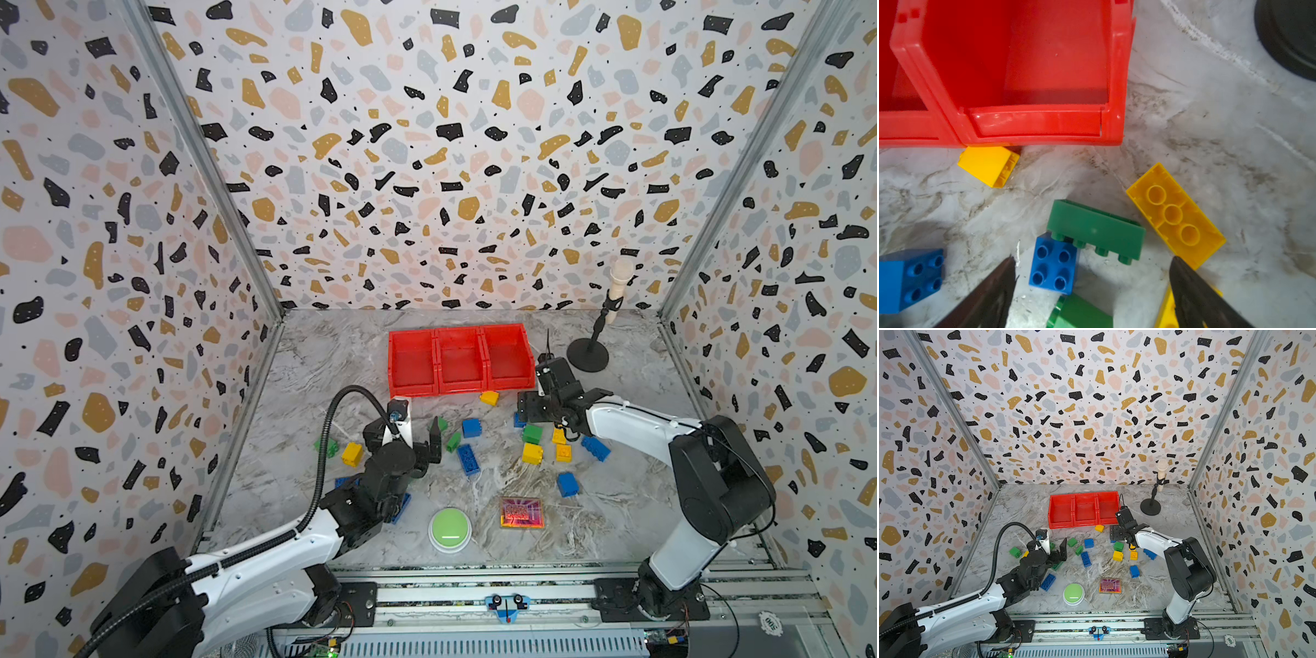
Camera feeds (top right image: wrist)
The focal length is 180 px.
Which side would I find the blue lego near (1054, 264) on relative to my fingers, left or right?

left

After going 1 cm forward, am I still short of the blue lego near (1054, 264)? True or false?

true

